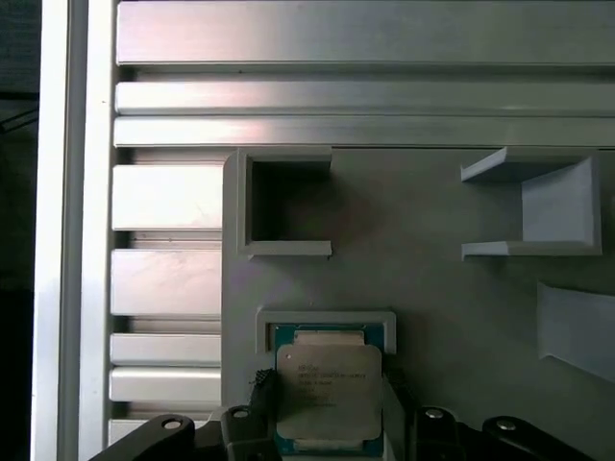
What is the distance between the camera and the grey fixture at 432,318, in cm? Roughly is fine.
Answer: Around 17 centimetres
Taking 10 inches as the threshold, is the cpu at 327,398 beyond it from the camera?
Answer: No
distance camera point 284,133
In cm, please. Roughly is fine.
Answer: Around 18 centimetres
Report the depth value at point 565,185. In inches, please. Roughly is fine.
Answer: Around 6 inches
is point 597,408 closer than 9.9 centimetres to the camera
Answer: No
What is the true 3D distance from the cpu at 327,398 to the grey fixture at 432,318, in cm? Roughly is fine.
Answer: Around 6 centimetres
